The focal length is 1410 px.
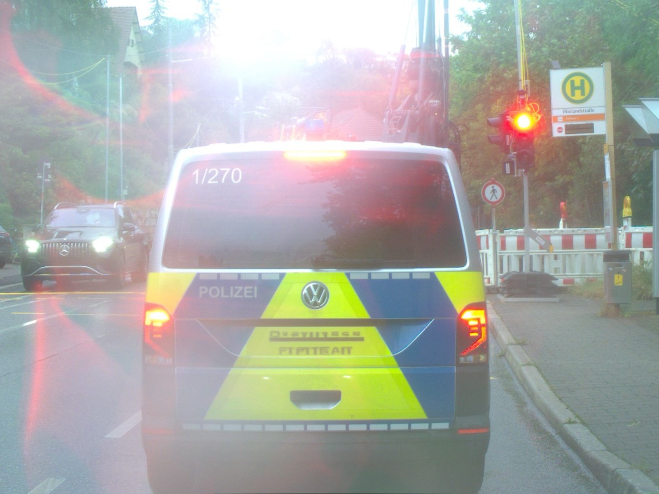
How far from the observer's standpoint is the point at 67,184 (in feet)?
144

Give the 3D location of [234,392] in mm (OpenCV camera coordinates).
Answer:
(-470, 715, 6995)

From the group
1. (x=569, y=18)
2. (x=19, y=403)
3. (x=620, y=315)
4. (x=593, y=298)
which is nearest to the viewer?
(x=19, y=403)

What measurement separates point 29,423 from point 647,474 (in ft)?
15.8

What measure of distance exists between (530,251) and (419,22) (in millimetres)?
34349

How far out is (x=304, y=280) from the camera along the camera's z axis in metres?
6.98

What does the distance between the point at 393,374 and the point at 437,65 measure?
50.9 meters

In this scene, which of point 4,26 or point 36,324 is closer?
point 36,324

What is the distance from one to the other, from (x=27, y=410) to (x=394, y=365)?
524cm

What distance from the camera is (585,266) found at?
24.2m

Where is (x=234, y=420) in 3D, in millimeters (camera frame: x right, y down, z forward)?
(-467, 853, 6976)

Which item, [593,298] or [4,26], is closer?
[593,298]

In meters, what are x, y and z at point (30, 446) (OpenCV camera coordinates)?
(-2.05, 1.35, 9.64)

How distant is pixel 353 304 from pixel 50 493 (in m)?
2.23

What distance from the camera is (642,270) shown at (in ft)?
75.0

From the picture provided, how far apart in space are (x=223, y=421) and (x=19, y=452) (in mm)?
2834

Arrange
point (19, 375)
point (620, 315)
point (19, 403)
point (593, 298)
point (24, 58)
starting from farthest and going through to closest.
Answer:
point (24, 58), point (593, 298), point (620, 315), point (19, 375), point (19, 403)

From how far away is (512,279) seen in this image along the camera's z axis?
22.6 meters

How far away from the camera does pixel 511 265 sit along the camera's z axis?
24.2 m

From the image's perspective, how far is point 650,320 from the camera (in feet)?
60.4

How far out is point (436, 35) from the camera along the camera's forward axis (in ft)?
190

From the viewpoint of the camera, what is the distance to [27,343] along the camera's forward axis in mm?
16691

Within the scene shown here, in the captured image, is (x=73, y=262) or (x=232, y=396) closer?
(x=232, y=396)
